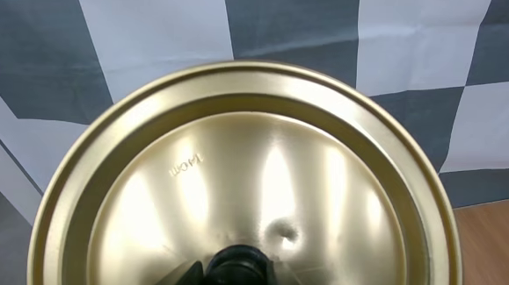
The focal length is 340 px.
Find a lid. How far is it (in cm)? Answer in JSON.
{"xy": [269, 157], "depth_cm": 15.4}
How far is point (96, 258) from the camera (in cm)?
15.2
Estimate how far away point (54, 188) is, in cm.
14.3
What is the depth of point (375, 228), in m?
0.152
